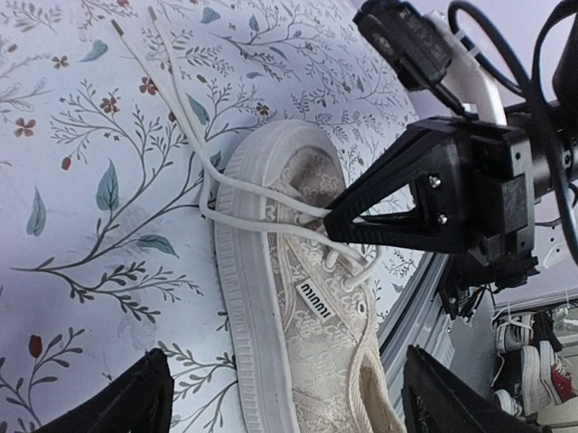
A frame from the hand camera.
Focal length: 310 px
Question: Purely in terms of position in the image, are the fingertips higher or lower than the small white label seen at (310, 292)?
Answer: lower

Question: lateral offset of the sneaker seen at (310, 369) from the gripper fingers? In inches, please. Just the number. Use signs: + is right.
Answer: 0.5

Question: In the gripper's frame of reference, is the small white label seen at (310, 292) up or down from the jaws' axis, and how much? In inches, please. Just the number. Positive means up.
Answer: -0.8

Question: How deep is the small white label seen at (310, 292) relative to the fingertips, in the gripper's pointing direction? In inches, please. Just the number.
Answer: 2.5

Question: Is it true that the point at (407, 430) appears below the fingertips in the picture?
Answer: yes

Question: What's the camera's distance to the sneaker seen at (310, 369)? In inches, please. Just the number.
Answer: 5.8

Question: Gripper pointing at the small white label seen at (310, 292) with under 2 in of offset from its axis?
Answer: yes

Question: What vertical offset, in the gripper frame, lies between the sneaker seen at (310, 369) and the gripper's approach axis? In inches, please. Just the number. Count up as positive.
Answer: -2.0

